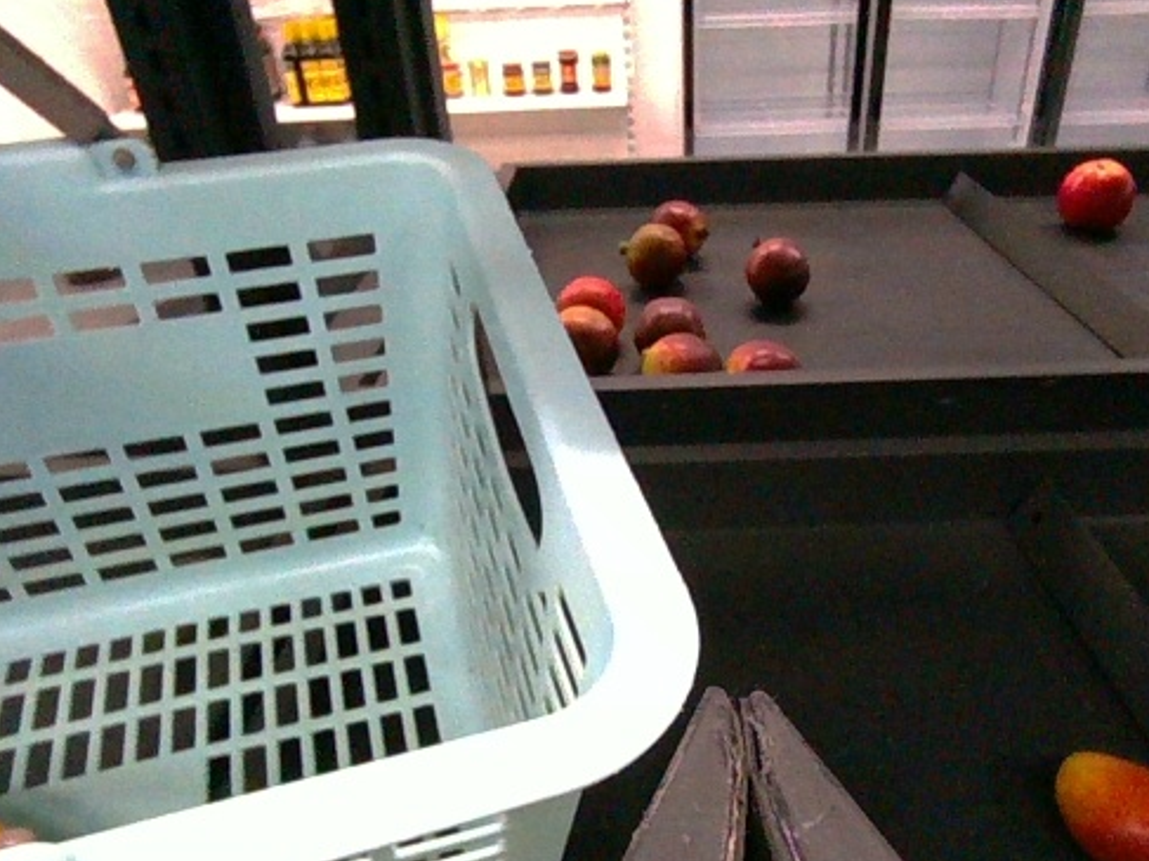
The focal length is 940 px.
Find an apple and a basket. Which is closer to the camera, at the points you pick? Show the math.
Apple: pixel (1095, 196), depth ≈ 131.4 cm
Basket: pixel (258, 638), depth ≈ 43.1 cm
Comparison: 43.1 < 131.4
Closer to the camera: basket
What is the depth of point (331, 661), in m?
0.423
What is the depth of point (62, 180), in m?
0.323
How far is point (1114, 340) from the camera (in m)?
1.049
